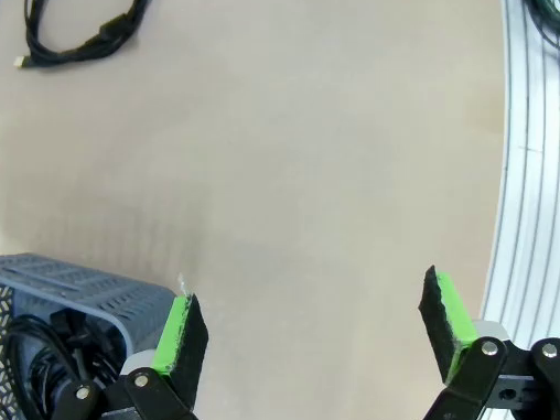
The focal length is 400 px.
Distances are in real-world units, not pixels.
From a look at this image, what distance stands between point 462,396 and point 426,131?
300mm

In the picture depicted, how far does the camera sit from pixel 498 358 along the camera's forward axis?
0.09m

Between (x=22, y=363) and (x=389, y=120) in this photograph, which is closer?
(x=389, y=120)

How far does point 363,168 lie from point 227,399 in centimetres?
25.4

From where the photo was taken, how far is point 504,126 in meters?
0.33

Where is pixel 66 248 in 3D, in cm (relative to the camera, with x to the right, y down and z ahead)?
(-21.9, 4.1, 37.0)

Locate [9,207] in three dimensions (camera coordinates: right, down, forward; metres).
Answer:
(-0.302, -0.001, 0.376)

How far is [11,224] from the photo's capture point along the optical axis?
1.234ft

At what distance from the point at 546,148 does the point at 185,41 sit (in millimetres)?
476

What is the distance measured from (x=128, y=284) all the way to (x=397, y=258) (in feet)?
0.79

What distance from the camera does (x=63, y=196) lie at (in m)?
0.37

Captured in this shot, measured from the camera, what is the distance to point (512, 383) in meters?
0.09

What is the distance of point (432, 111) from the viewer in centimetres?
33.8

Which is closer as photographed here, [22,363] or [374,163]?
[374,163]

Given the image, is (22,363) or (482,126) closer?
(482,126)

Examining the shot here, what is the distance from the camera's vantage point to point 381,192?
1.128 ft

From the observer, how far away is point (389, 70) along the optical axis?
340 mm

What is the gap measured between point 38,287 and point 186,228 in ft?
0.48

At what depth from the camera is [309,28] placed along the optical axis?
0.34 metres

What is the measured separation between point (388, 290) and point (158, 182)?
0.763 ft

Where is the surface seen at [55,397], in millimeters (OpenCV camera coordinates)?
(-252, 217, 371)
